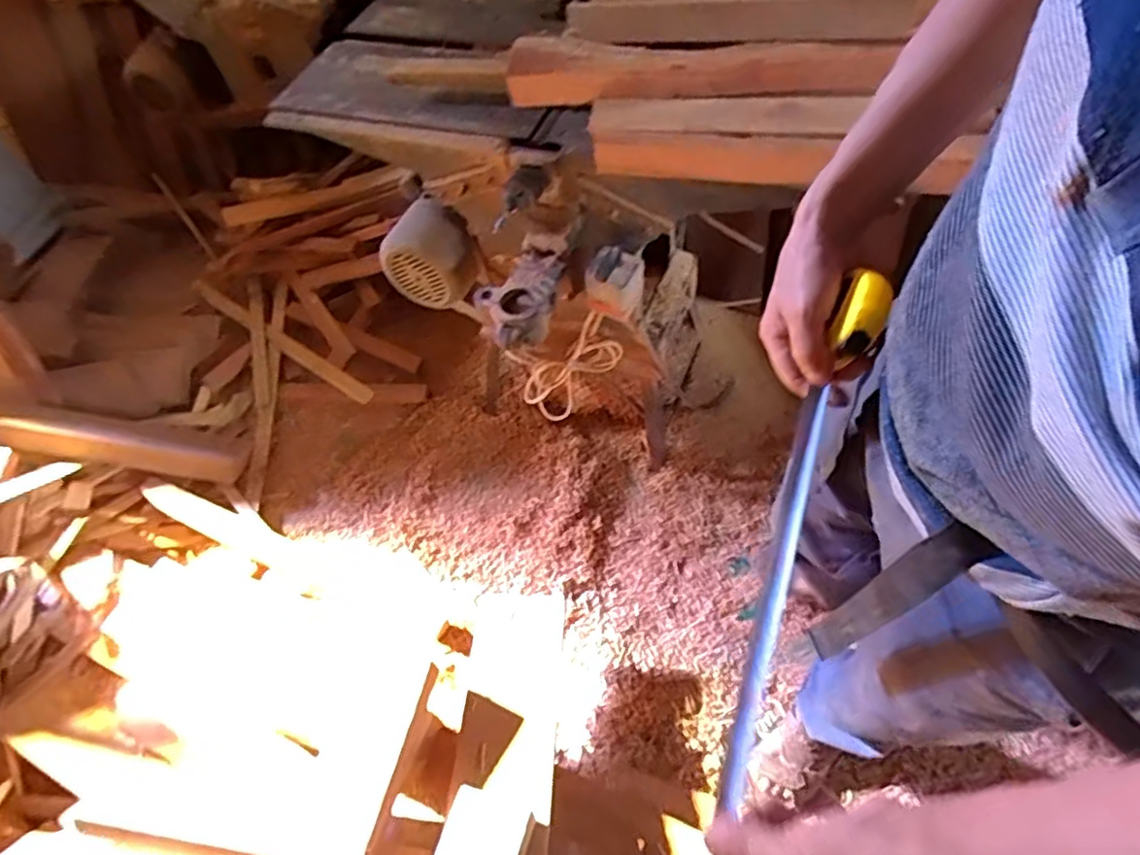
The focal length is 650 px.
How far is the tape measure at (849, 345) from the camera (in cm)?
49.4
